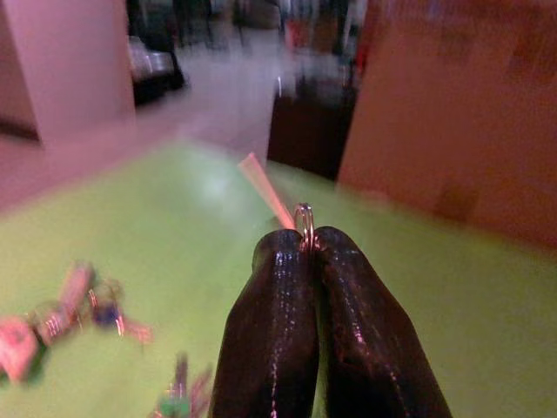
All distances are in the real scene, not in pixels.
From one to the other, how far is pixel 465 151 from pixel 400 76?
12.0cm

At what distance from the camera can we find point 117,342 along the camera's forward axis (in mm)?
251

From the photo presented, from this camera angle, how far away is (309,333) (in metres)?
0.060

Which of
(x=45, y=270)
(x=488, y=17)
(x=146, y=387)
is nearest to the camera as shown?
(x=146, y=387)

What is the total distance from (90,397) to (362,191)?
389 mm

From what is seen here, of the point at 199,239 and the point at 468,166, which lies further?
the point at 468,166

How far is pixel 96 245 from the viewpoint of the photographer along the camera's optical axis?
0.334 meters

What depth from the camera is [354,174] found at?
1.604 ft

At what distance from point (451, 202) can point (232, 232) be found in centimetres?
28.5

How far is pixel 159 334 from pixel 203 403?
0.204 feet

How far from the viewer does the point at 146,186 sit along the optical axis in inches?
17.41

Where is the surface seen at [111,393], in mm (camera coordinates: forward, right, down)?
(222, -106, 117)

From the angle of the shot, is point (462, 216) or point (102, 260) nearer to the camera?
point (102, 260)

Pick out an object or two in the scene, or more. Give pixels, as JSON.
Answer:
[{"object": "key ring", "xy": [304, 223]}]

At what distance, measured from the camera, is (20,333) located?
226mm

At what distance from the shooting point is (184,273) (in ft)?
1.053

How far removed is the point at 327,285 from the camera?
0.236 ft

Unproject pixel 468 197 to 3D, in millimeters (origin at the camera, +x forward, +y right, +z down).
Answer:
(445, 241, -14)
